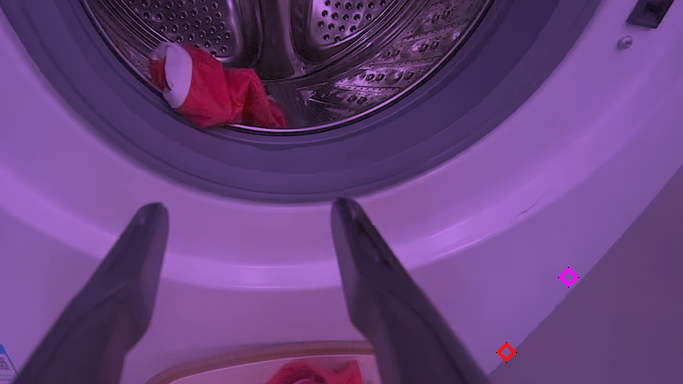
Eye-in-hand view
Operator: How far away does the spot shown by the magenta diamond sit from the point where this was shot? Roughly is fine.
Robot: 42cm.
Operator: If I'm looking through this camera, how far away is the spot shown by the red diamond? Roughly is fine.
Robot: 50cm.
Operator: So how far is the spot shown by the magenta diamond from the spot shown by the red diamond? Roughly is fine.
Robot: 13cm.
